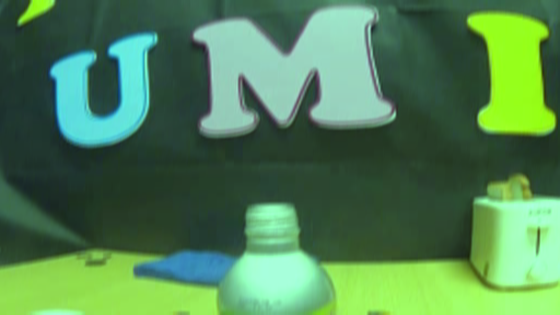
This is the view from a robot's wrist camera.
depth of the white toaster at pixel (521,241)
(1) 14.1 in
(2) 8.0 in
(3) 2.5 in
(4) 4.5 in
1
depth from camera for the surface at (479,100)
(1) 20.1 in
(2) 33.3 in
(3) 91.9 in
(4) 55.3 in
1
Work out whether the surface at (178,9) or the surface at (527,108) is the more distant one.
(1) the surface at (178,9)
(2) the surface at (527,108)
1
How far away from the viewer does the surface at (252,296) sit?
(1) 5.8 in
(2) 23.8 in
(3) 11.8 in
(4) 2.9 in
1
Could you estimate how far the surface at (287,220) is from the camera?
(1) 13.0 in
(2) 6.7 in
2
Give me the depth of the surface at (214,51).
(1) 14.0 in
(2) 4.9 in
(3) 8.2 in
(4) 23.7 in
4
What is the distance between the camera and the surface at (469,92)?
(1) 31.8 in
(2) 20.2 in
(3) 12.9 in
2
